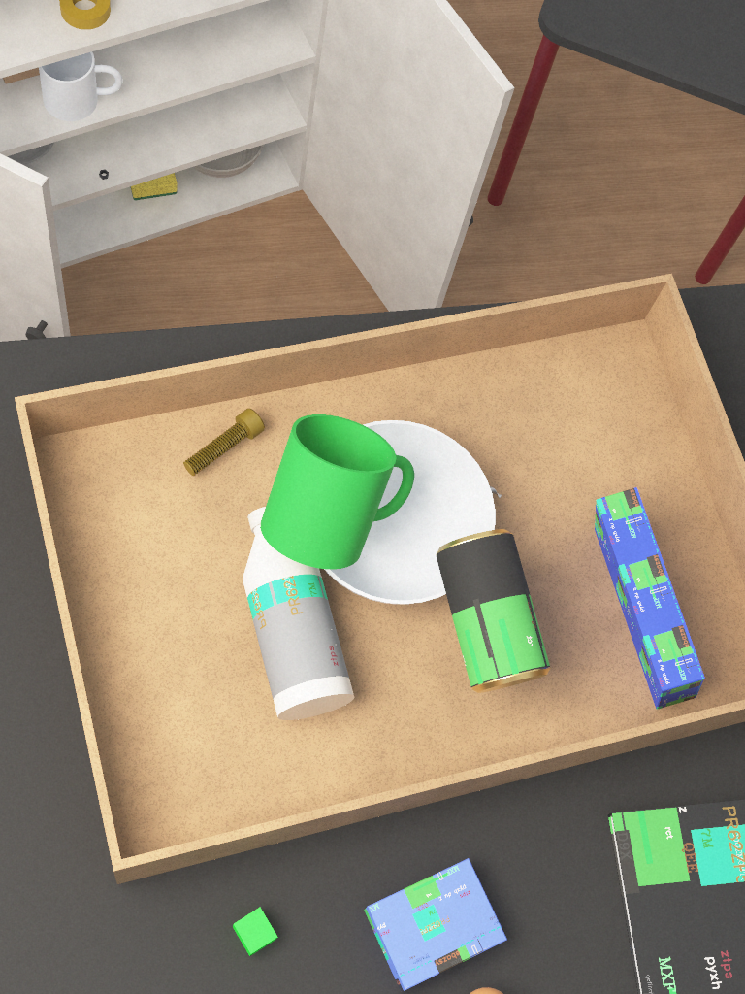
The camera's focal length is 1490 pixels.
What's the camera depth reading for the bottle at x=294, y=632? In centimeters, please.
121
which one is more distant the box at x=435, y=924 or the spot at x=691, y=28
spot at x=691, y=28
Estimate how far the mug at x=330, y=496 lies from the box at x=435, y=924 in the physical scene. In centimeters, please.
35
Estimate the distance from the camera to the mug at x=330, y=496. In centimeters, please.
116
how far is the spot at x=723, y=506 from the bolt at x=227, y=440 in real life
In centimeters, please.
45
